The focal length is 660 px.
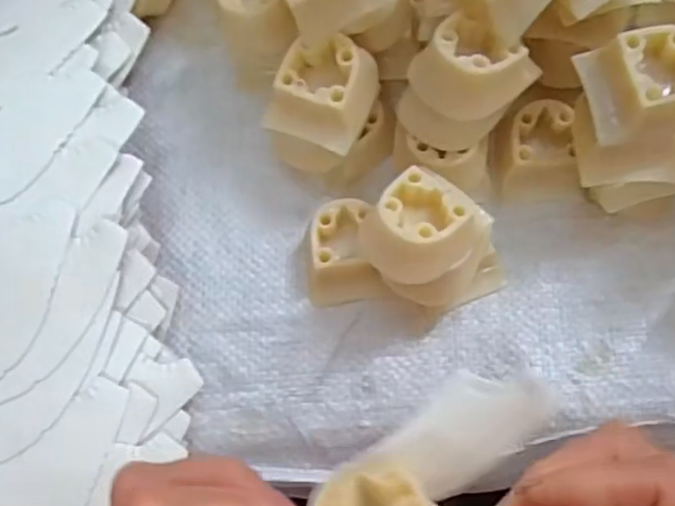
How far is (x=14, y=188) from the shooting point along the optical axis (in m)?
0.27

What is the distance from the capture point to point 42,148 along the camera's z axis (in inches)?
10.98

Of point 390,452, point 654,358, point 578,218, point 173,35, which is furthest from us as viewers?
point 173,35

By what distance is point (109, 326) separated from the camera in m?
0.26

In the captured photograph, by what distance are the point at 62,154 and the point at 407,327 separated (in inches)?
6.20

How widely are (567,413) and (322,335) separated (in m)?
0.11

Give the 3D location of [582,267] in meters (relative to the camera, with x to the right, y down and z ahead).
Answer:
(0.105, 0.007, 0.279)

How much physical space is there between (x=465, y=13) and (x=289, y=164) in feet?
0.32

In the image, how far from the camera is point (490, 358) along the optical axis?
266 mm

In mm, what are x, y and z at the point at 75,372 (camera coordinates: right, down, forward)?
(-100, 47, 253)

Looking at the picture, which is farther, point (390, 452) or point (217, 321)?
point (217, 321)

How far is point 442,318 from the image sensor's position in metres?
0.27

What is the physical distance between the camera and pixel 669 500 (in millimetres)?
162

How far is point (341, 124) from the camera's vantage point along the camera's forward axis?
0.27 metres

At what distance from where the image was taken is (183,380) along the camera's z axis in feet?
0.84

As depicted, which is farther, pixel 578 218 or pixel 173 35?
pixel 173 35

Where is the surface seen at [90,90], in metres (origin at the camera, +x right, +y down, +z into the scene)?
(-0.104, -0.066, 0.295)

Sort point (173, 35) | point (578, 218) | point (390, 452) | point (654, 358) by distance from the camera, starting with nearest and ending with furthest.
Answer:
point (390, 452), point (654, 358), point (578, 218), point (173, 35)

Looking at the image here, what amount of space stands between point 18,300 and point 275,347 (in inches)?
3.99

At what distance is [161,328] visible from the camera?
269 millimetres

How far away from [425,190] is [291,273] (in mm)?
71

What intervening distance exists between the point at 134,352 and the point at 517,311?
157 mm
